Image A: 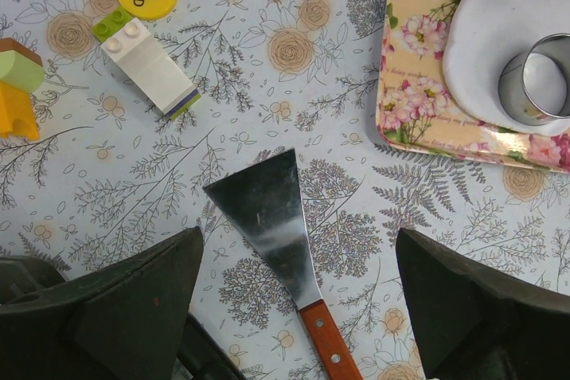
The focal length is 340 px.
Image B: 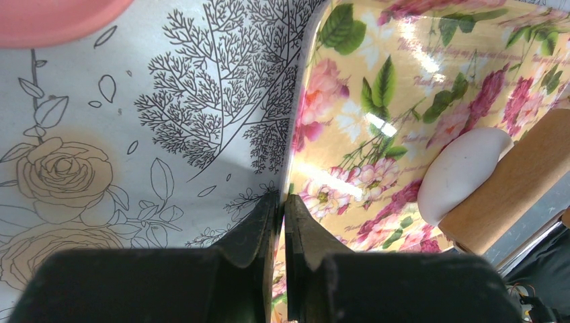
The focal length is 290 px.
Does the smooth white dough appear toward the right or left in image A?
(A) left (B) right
(B)
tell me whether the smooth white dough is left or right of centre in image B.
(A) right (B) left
(A)
